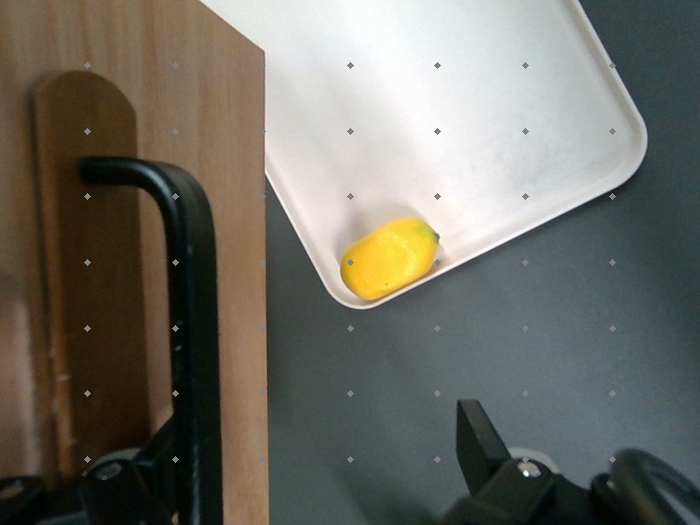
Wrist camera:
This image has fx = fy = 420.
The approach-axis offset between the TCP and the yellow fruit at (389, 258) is 16.6 cm.
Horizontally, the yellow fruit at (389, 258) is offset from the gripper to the right.
